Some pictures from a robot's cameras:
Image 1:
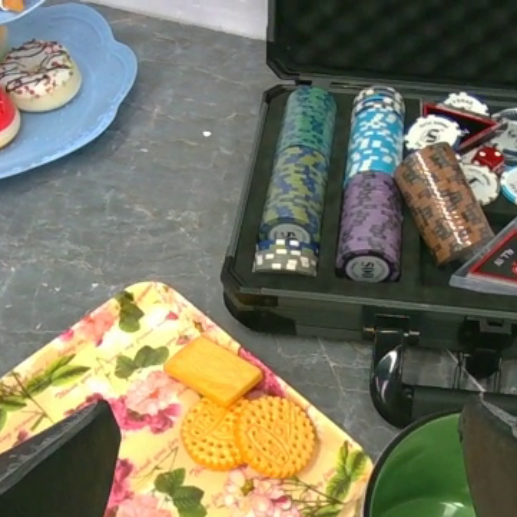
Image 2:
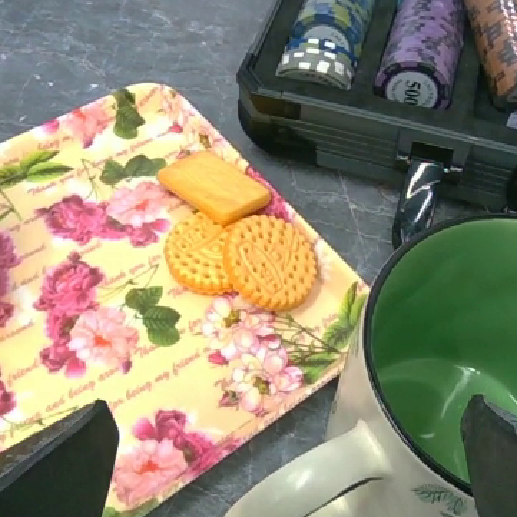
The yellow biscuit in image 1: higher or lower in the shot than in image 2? lower
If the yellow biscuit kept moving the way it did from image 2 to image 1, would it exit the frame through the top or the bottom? the bottom
